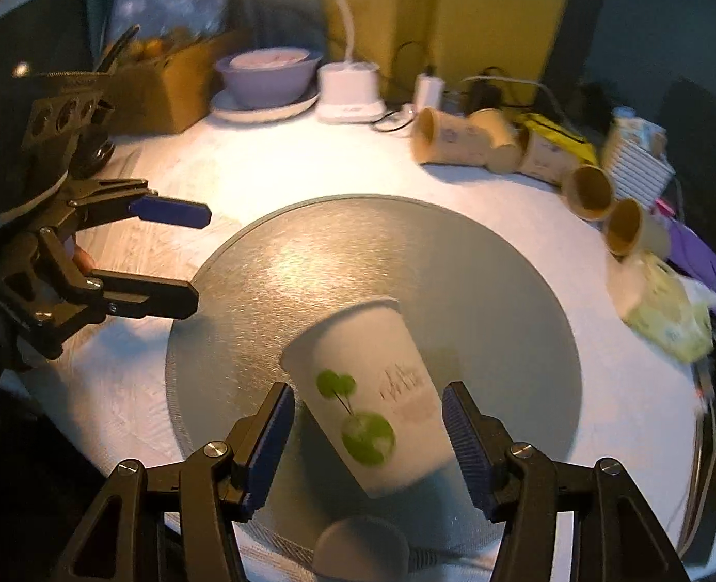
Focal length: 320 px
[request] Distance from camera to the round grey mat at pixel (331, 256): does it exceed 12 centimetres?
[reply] Yes
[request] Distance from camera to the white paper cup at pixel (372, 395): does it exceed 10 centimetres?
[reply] Yes
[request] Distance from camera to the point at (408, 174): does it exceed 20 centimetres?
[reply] Yes
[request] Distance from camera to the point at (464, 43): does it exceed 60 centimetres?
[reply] No
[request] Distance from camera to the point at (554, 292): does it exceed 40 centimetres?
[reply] No
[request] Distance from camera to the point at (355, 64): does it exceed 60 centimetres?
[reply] No
